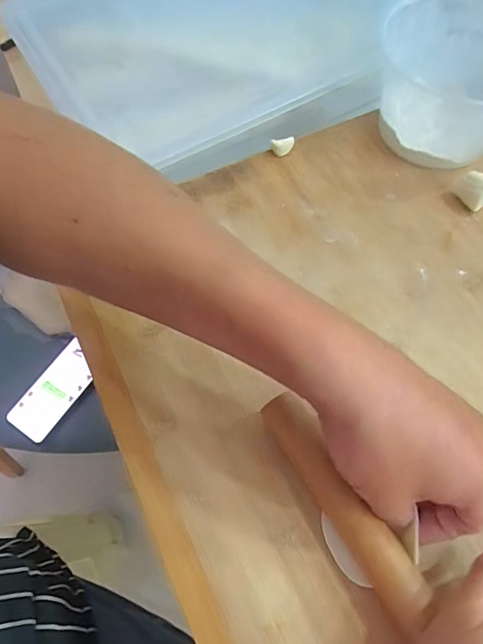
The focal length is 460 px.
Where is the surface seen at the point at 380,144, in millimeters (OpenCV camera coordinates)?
(126, -161, 440)

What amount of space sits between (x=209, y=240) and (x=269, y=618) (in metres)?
0.214

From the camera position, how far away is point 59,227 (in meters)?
0.220

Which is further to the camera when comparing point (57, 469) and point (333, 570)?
point (57, 469)

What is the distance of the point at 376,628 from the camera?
25.7cm

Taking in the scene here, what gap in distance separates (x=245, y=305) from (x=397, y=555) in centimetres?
16.4

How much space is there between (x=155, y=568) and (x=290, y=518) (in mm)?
794

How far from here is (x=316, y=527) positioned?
0.925 ft

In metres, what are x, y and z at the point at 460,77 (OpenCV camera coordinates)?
(0.211, -0.235, 0.475)

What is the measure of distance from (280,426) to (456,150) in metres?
0.281

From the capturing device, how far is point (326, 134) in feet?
1.468

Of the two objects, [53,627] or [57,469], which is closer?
[53,627]

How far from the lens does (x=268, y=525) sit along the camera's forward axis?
11.05 inches

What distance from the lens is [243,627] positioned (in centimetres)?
25.6

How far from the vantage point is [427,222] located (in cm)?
39.9

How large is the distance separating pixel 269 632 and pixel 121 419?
0.159m

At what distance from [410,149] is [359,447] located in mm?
302

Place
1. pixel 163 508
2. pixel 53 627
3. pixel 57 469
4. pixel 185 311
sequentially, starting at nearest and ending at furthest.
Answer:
1. pixel 185 311
2. pixel 163 508
3. pixel 53 627
4. pixel 57 469

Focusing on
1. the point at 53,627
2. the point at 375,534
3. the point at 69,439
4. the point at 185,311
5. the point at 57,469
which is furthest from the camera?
the point at 57,469

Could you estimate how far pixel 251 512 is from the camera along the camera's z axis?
0.284 m

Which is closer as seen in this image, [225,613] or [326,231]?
[225,613]

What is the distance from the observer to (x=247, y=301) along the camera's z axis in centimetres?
21.1

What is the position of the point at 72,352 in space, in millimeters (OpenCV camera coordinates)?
(-248, 46, 670)
